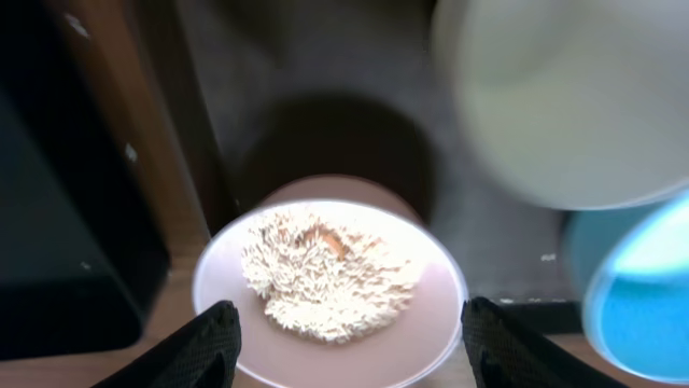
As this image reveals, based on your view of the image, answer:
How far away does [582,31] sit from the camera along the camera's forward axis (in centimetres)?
14.0

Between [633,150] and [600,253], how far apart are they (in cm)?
7.6

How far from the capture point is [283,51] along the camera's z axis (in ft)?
0.486

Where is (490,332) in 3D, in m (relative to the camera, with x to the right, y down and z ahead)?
(0.030, 0.029, 0.074)

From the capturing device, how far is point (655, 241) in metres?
0.185

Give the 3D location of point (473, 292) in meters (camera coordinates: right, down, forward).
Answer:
(0.075, 0.058, 0.208)

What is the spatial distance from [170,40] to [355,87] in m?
0.081

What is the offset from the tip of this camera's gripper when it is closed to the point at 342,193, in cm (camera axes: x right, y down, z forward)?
(-0.1, -3.4, 5.7)

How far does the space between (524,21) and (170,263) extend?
21.7 cm

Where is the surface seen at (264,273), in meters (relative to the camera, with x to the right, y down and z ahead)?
(-0.045, 0.042, 0.188)

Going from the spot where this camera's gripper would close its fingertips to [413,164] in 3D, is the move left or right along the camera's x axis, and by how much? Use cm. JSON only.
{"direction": "right", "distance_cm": 3.3}

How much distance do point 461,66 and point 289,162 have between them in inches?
3.53

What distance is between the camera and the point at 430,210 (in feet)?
0.598

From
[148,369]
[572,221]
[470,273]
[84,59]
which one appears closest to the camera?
[148,369]

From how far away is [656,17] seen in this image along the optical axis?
13.6 cm

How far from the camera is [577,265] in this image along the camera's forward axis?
0.532 feet

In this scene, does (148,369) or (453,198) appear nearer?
(148,369)

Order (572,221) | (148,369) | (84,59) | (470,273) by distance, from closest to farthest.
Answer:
(148,369)
(84,59)
(572,221)
(470,273)

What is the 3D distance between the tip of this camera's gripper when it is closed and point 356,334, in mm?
115

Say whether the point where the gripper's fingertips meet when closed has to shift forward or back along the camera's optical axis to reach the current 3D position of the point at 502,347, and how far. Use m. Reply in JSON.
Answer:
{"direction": "back", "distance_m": 0.027}

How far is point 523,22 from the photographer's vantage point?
0.457 ft

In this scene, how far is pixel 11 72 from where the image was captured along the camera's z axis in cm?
12.6

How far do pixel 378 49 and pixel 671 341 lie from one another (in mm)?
209

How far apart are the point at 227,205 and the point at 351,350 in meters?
0.107

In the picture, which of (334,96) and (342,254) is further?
(342,254)

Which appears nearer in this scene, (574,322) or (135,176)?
(135,176)

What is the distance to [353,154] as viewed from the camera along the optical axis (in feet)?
0.555
